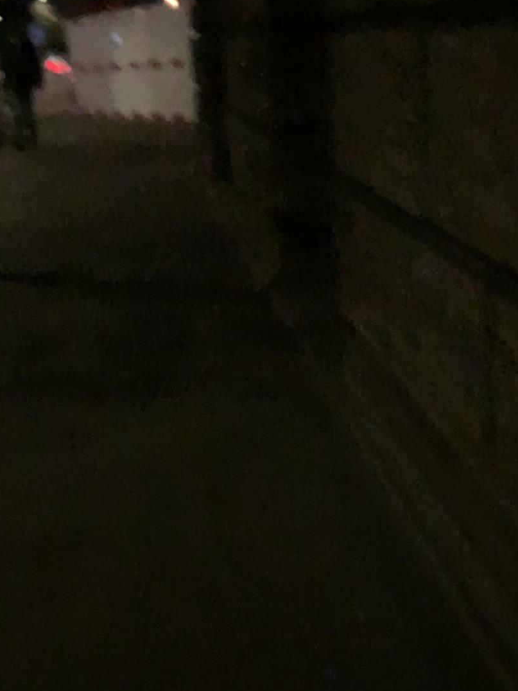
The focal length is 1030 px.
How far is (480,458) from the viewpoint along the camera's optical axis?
2.28 m

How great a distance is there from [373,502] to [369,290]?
65cm

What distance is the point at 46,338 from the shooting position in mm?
4897

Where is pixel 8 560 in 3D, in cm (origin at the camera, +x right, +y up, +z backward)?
(-67, -57, -280)

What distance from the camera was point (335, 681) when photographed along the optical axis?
7.16ft

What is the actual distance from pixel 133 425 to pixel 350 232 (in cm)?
104

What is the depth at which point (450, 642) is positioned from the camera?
2284mm

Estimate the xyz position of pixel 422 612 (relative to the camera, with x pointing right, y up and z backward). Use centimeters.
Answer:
(37, -61, -240)

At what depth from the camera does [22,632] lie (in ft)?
8.03

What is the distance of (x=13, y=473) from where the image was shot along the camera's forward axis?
3.36 m

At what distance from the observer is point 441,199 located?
2.36 m

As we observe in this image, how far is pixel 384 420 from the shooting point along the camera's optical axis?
317cm

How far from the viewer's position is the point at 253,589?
255 cm

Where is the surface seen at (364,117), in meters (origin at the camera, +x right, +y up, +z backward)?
(0.31, 0.68, -3.03)
